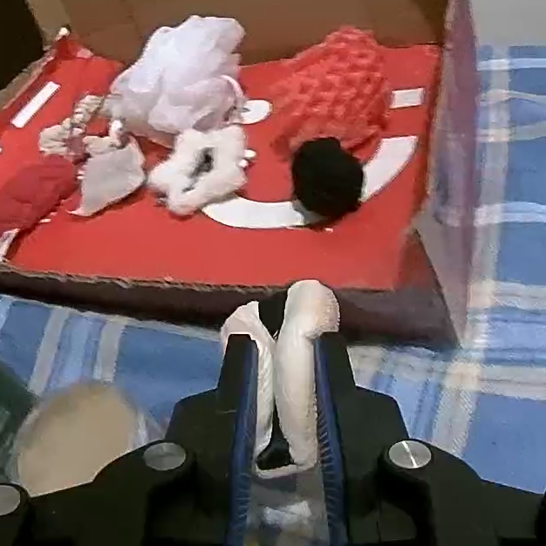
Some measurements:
The straight-line distance between the white fluffy puff seen at (180, 178) and the black pompom seen at (326, 178) is 101 millimeters.
Measured across, the black pompom comes to 34 millimeters.
A gripper closing on the white fluffy puff seen at (180, 178) needs an opening of about 60 millimeters.
The white fluffy puff seen at (180, 178) appears at a camera distance of 309 millimeters.
